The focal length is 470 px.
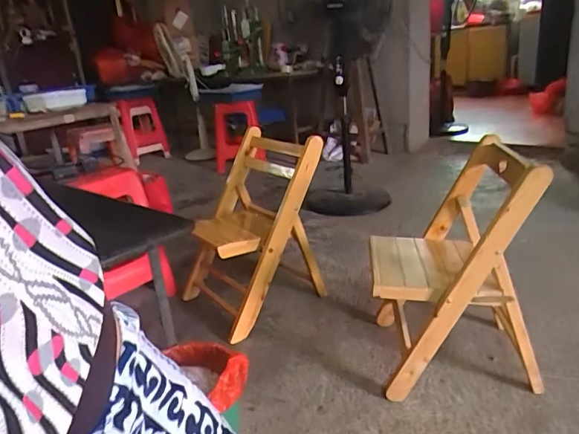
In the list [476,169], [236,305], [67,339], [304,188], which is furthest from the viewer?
[236,305]

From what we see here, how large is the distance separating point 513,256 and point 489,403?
731 millimetres

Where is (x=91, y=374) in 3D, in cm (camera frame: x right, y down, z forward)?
(-9.0, 7.2, 21.3)

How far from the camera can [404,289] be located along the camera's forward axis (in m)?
1.020

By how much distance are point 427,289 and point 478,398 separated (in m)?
0.303

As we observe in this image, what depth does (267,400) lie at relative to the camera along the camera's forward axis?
1197mm

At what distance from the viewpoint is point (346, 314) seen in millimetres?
1477

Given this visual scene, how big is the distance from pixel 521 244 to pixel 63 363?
5.912 ft

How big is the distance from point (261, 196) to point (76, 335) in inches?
106.45

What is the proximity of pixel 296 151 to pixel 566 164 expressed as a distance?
5.453 feet

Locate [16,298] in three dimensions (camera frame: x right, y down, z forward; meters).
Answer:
(-0.095, 0.028, 0.163)

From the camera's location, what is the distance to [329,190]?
251.0cm

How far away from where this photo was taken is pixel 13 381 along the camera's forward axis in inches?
6.81

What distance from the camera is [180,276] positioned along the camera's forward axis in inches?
80.15

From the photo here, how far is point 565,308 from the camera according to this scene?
1363 mm

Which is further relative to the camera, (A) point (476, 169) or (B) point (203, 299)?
(B) point (203, 299)

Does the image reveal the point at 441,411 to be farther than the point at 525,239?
No

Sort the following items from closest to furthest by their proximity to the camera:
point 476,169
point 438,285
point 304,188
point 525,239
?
point 438,285 → point 476,169 → point 304,188 → point 525,239

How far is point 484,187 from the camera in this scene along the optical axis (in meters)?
2.322

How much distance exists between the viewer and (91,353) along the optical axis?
215 millimetres

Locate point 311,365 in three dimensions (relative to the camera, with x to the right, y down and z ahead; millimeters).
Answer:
(59, 404, 1274)

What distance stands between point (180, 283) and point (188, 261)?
12.0cm

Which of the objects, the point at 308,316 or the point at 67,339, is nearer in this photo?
the point at 67,339
